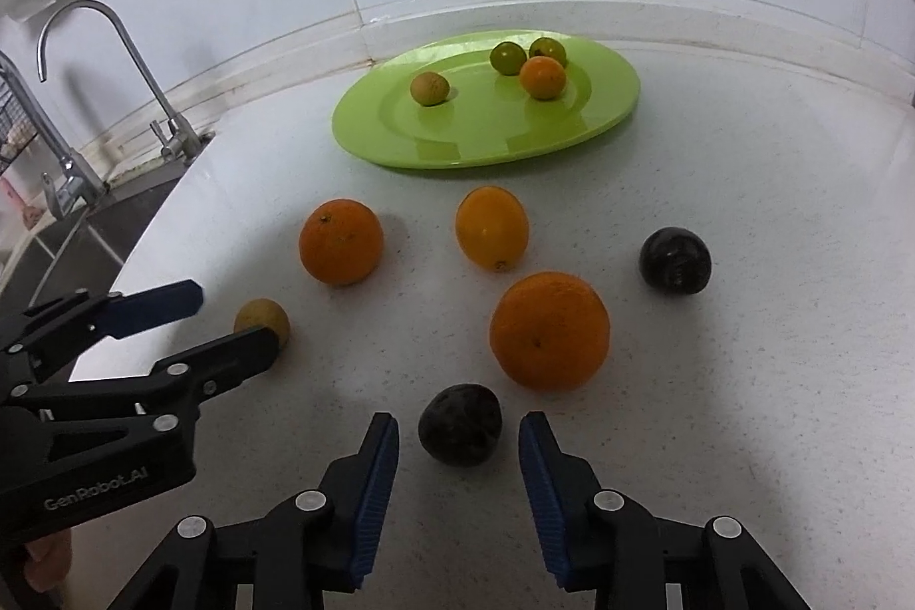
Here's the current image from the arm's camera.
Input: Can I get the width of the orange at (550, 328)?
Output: approximately 3.8 centimeters
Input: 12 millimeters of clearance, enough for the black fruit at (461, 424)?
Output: no
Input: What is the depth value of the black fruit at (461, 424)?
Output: approximately 12.2 centimeters
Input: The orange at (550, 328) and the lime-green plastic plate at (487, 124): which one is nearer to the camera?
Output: the orange
